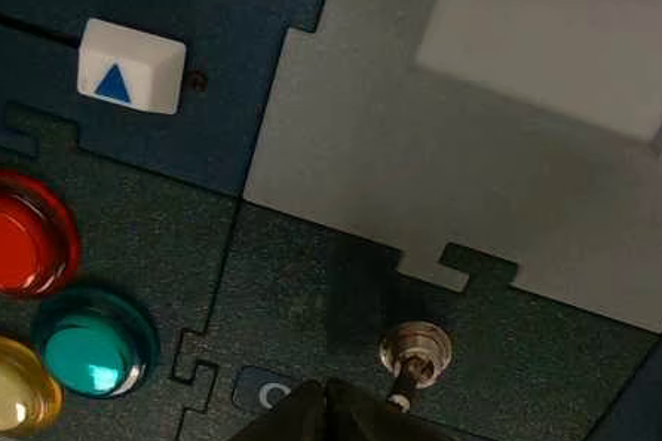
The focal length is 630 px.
Tell me the width of the top switch near (131, 63) in the real world.
about 0.020 m
For this image, determine the depth of the top switch near (131, 63).
about 0.121 m
